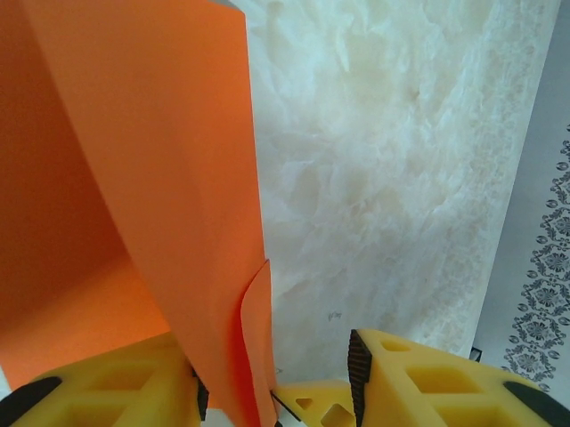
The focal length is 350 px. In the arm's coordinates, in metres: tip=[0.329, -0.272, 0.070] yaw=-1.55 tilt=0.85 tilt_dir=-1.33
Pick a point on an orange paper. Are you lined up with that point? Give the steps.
Orange paper: pixel (151, 73)
Going straight down, the gripper lands at: (186, 288)
Gap right in the picture ~ -0.008 m
Gap up in the picture ~ 0.070 m
Picture right, in the arm's axes = (cos(yaw), sin(yaw)) = (cos(-1.55), sin(-1.55)) = (0.021, -1.000)
Picture up, in the arm's axes = (-sin(yaw), cos(yaw)) = (1.000, 0.021)
Move = gap right * picture right + gap up * picture up = -0.008 * (0.021, -1.000) + 0.070 * (1.000, 0.021) = (0.070, 0.009) m
New position = tip + move = (0.329, -0.272) + (0.070, 0.009) = (0.399, -0.263) m
Distance to move = sqrt(0.070**2 + 0.009**2) = 0.071 m
Lined up (within 0.02 m)? 0.071 >= 0.02, so no
